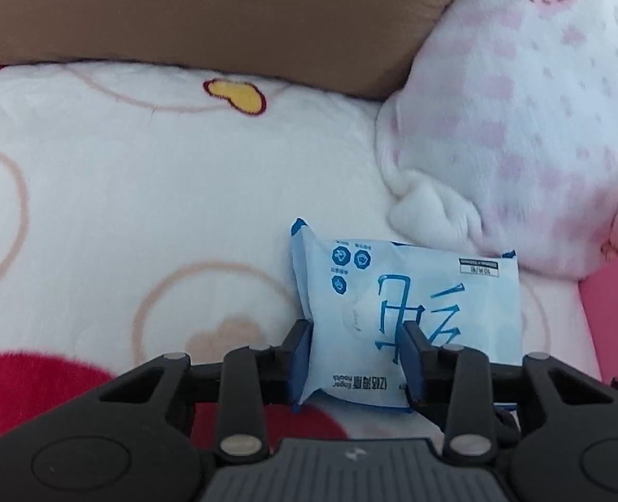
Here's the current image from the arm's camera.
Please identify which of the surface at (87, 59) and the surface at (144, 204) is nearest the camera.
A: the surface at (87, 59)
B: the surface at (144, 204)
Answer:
B
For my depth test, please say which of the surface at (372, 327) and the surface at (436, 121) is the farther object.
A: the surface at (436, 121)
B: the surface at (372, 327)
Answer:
A
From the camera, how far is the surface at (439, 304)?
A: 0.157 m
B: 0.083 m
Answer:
A
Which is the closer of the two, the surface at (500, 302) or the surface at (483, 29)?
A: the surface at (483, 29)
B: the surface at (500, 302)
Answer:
B
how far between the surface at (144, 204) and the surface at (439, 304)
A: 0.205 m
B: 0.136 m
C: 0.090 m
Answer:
B
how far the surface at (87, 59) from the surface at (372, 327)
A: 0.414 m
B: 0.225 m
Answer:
B
